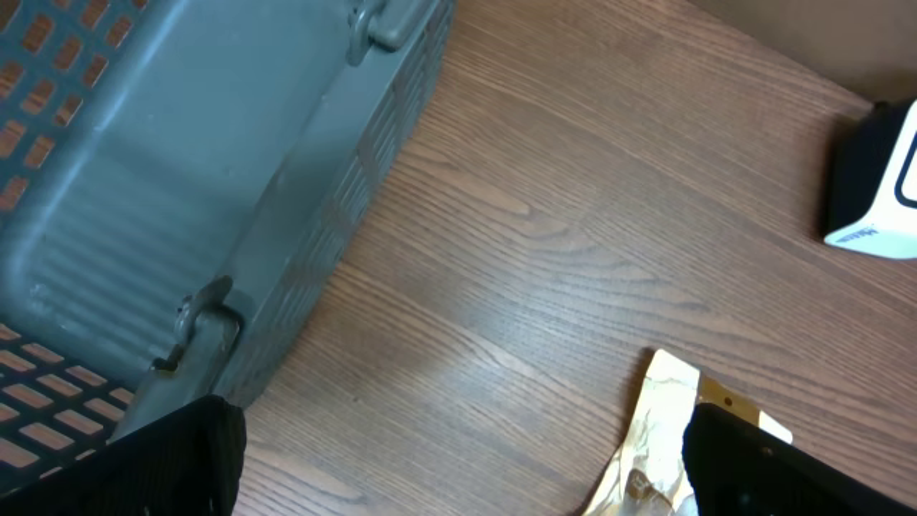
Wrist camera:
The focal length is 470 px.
Prompt: What lateral and vertical jog brings the TCP onto the line toward the grey slotted plastic basket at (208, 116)?
Response: 8.6 in to the left and 0.3 in up.

Prompt: How far is it, along the gripper's heading, from the fingertips to the grey slotted plastic basket?
Response: Approx. 13.5 in.

